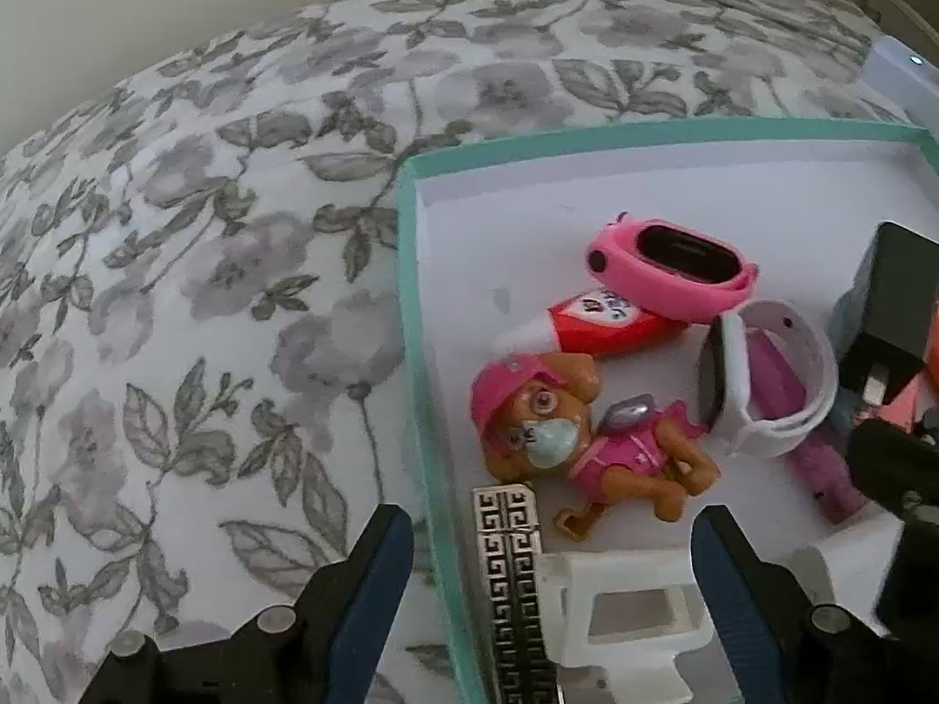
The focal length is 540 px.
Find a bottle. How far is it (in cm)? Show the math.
Position in the image: (596, 324)
Edge pixels: (526, 322), (684, 322)
Apparent size = 684 - 526 = 158 px
Actual size ≈ 5.7 cm
Depth = focal length × actual size / apparent size = 540 × 5.7 / 158 = 19.5 cm
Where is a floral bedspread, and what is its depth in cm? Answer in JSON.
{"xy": [132, 390], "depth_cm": 20.4}
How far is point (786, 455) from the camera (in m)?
0.187
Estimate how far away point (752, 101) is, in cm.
27.0
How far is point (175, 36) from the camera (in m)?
0.334
